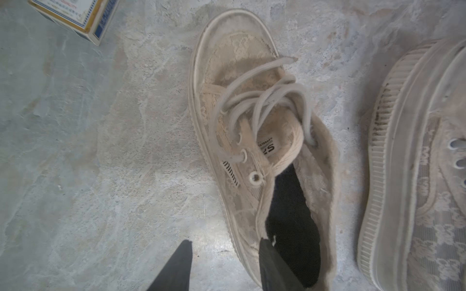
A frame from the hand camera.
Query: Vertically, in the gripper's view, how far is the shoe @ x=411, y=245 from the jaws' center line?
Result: 6.5 cm down
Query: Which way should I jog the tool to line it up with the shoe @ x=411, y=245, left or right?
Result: right
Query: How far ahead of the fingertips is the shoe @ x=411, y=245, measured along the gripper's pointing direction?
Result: about 4.5 cm
